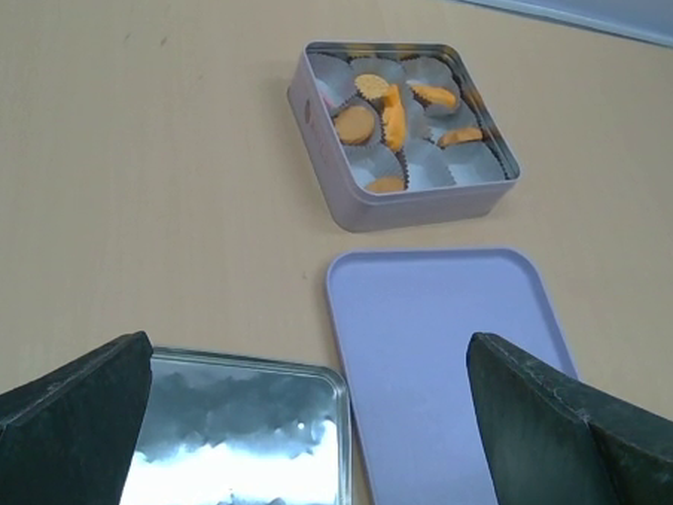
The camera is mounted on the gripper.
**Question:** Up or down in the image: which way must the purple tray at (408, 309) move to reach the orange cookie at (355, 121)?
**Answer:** Up.

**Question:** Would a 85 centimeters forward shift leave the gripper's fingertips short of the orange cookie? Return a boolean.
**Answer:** False

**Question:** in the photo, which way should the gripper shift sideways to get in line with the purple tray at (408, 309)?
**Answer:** Right.

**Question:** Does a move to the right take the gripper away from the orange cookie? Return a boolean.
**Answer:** False

